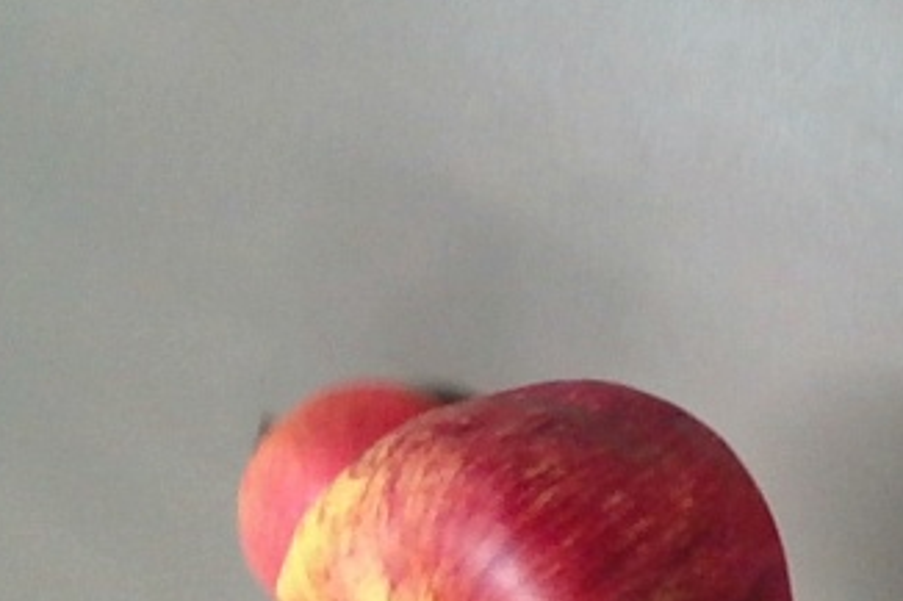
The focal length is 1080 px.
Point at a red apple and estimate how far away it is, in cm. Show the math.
Pixel: (339, 422)
Opposite edges: (239, 540), (383, 379)
Size in the image = √((383 - 239)² + (540 - 379)²) = 216 px
True size ≈ 6.3 cm
Depth = focal length × true size / size in the image = 1080 × 6.3 / 216 = 31.5 cm
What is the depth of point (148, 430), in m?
0.425
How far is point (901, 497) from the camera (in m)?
0.297
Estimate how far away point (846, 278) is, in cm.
29.9
